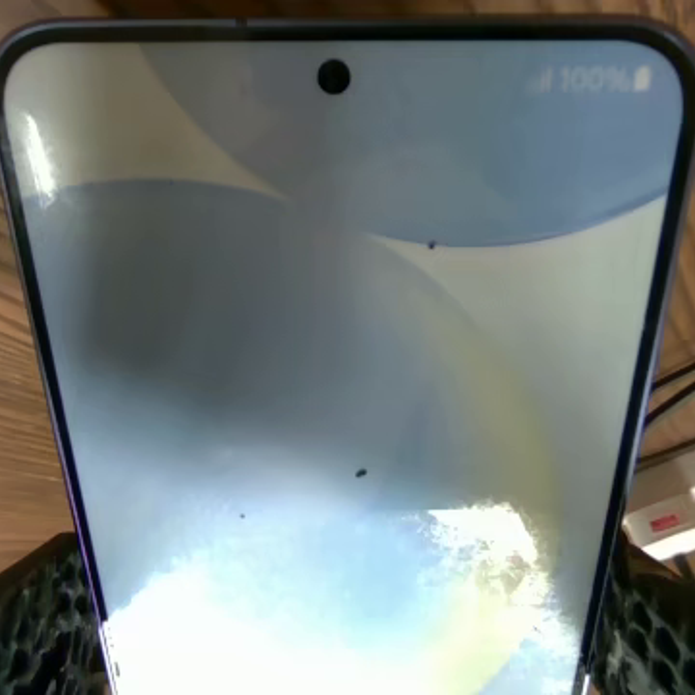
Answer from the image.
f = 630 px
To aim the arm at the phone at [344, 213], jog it 0 mm to the left and 55 mm up.
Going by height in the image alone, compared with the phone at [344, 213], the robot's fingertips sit lower.
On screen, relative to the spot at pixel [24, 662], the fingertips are higher.
